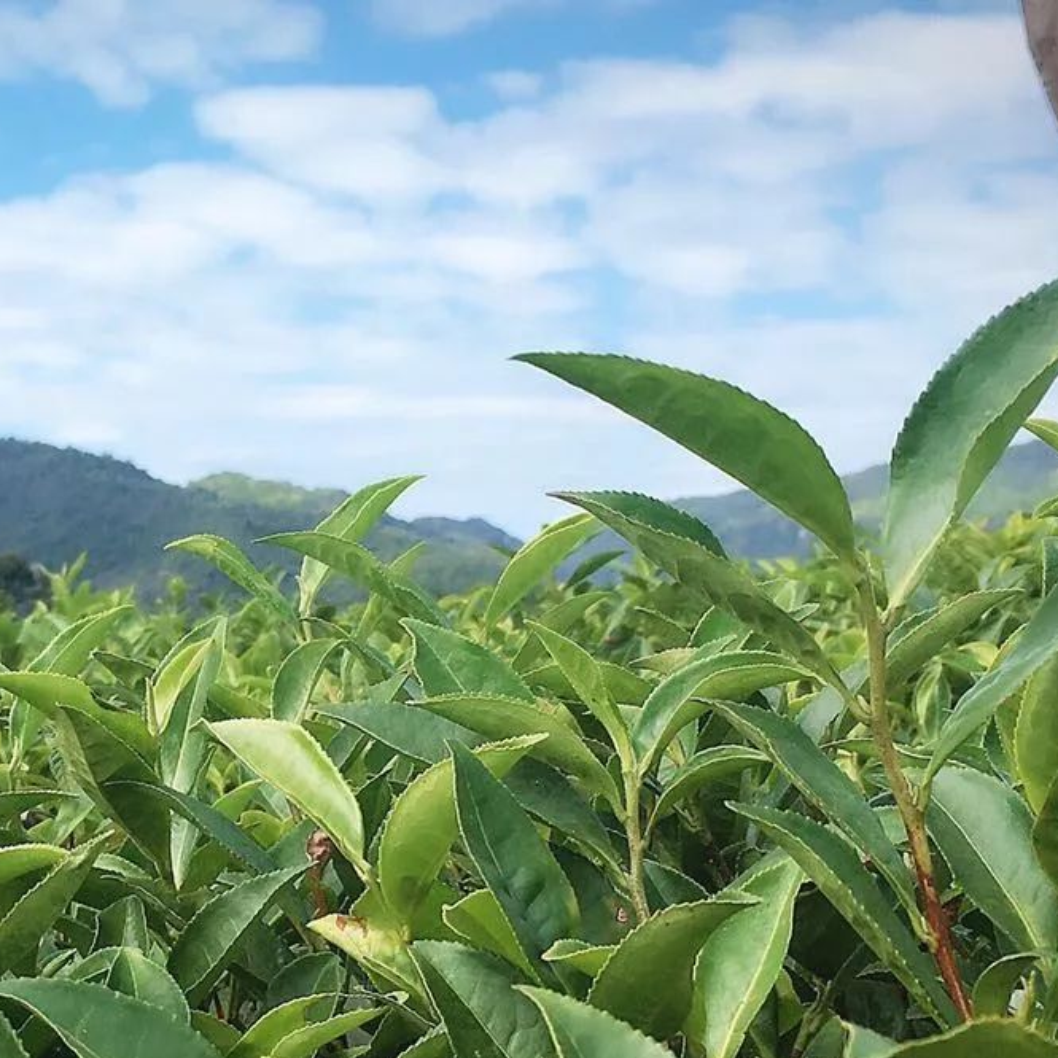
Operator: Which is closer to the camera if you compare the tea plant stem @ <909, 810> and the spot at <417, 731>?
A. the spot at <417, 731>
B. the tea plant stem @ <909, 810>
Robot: B
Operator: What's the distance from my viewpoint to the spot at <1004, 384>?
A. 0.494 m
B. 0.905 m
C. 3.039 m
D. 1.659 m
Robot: A
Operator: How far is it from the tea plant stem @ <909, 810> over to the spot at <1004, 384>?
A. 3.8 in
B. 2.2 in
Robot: A
